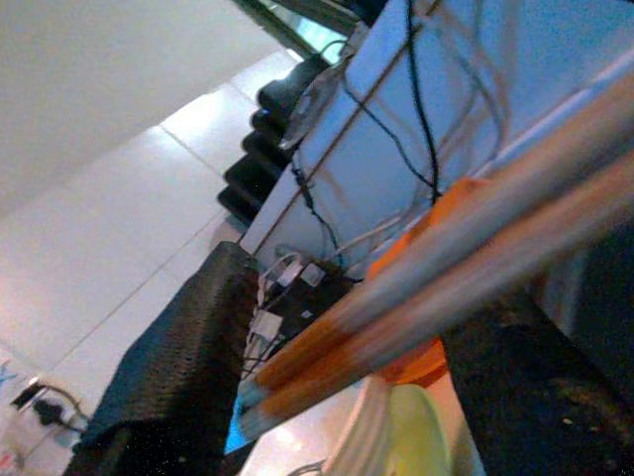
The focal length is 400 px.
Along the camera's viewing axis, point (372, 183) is 22.0 inches out.
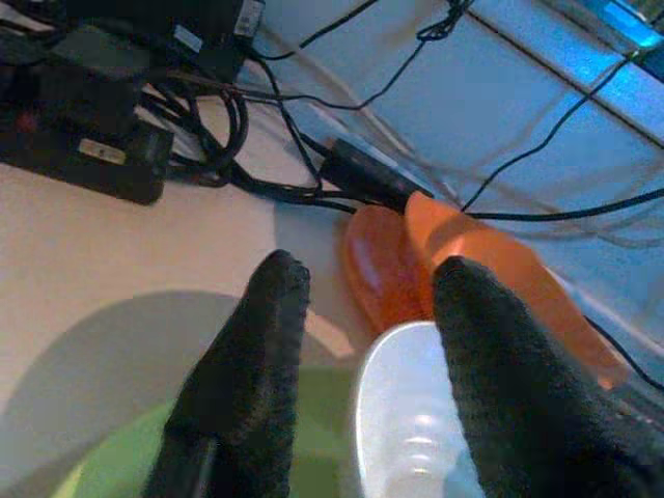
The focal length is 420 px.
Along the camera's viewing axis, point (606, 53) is 14.7 inches out.
